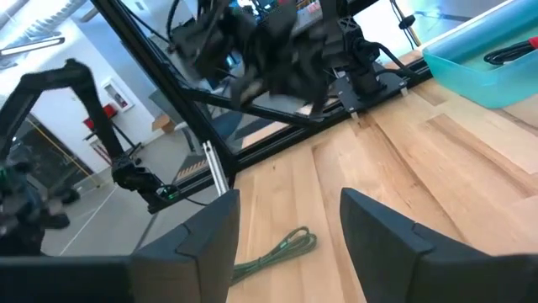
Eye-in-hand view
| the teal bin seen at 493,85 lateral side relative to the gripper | right |
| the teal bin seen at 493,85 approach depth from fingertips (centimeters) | 28.3 |
